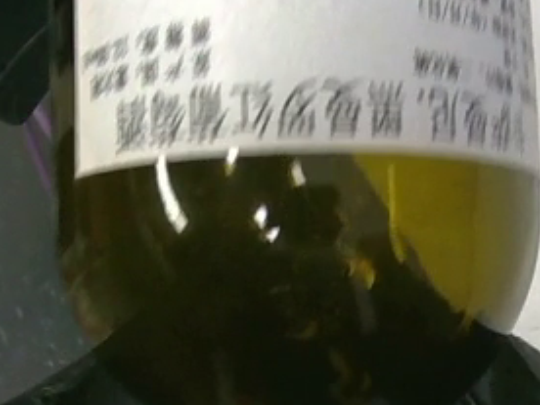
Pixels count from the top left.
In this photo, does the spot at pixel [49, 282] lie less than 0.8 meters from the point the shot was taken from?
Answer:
Yes.
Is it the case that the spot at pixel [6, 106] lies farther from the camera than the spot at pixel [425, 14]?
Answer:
Yes.
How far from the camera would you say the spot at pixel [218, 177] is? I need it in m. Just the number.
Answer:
0.089
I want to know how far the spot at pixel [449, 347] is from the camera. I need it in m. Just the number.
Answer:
0.096
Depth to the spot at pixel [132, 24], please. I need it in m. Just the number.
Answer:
0.094
